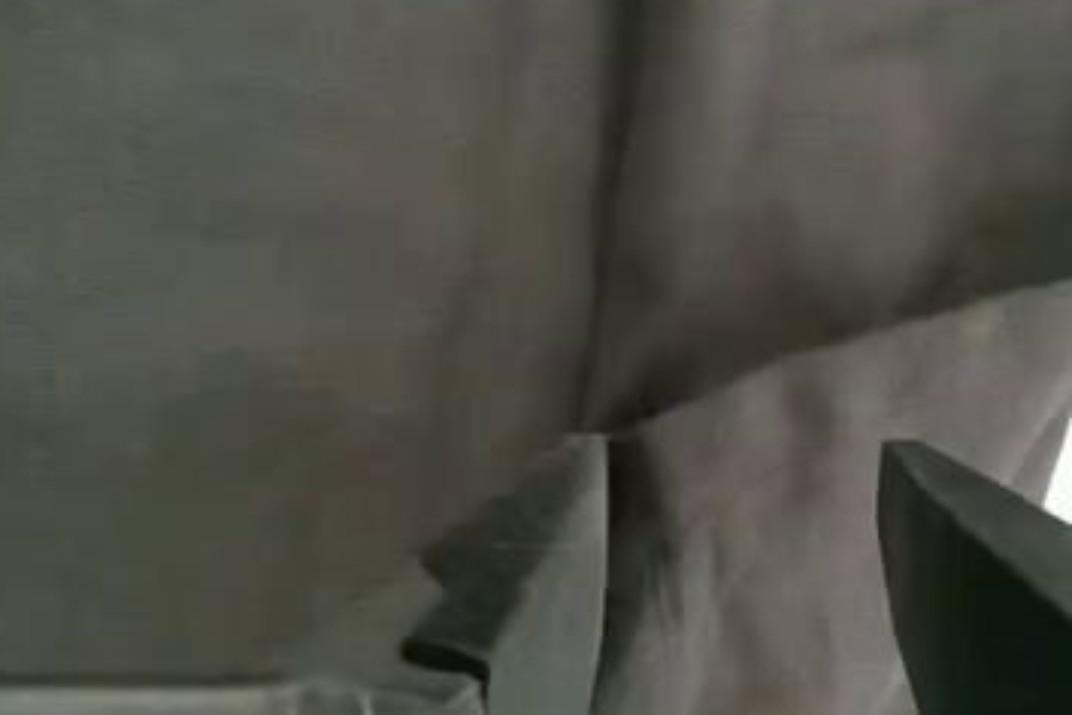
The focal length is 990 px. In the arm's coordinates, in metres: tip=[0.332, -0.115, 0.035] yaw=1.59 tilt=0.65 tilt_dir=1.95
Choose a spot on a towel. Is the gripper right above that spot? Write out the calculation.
Towel: at (667, 404)
Where the gripper would land: (669, 452)
Offset right in the picture: about 0.001 m
Offset up in the picture: about 0.006 m
Picture right, in the arm's axes = (cos(yaw), sin(yaw)) = (cos(1.59), sin(1.59)) = (-0.019, 1.000)
Picture up, in the arm's axes = (-sin(yaw), cos(yaw)) = (-1.000, -0.019)
Move = offset right * picture right + offset up * picture up = 0.001 * (-0.019, 1.000) + 0.006 * (-1.000, -0.019) = (-0.006, 0.001) m
New position = tip + move = (0.332, -0.115) + (-0.006, 0.001) = (0.326, -0.114) m
Length of the move = sqrt((-0.006)^2 + 0.001^2) = 0.006 m
Lined up (within 0.02 m)? 0.006 < 0.02, so yes
